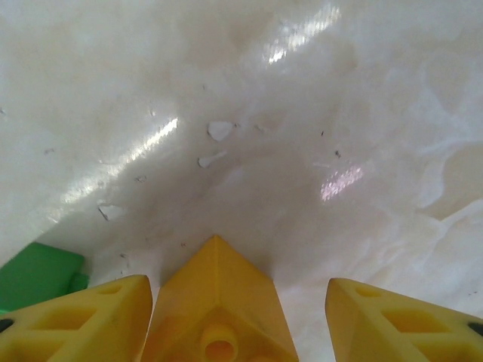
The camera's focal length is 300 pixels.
Decreasing the gripper's distance from the green brick located at (38, 275) requires a lateral move to the left.
Taking the green brick located at (38, 275) as reference, the yellow-orange brick located at (215, 317) appears on the right side in the photo.
